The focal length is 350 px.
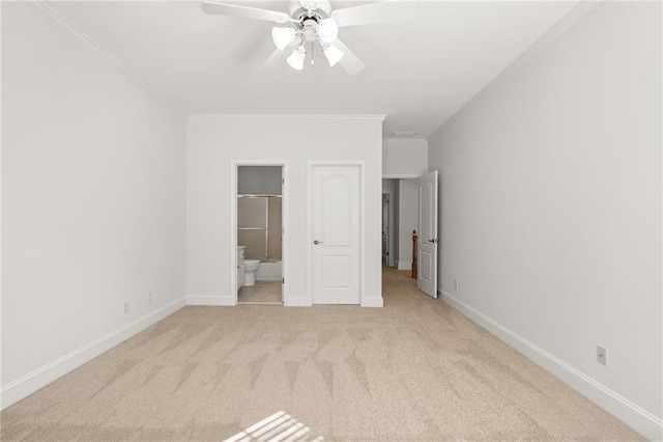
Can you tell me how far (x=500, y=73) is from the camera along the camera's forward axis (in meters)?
3.49

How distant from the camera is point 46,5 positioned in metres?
2.41

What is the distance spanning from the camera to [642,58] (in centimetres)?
198

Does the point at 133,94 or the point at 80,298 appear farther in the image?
the point at 133,94

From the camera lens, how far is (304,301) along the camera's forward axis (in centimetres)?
489

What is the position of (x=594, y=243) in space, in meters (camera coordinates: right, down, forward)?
(1.76, 0.15, 2.33)

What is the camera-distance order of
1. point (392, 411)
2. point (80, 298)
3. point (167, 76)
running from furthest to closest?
1. point (167, 76)
2. point (80, 298)
3. point (392, 411)

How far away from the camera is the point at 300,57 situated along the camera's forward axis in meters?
2.58

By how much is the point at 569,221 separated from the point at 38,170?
150 inches

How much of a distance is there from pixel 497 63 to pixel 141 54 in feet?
10.8

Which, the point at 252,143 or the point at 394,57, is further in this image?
the point at 252,143

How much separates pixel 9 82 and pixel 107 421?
2194 millimetres

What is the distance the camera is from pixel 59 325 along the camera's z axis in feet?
8.57

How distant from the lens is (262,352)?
3160 millimetres

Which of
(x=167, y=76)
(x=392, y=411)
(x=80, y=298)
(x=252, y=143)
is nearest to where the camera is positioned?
(x=392, y=411)

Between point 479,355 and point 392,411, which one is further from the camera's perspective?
point 479,355

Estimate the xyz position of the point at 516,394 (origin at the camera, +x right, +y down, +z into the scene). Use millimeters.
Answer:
(1268, 1190, 2381)

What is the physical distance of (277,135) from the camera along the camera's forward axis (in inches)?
194

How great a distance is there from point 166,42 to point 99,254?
191 centimetres

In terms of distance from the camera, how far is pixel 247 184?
782cm

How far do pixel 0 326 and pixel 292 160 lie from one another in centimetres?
350

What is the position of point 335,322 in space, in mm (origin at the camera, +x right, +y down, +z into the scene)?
(43, 1202, 4133)

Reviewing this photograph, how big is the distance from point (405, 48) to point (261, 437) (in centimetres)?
306
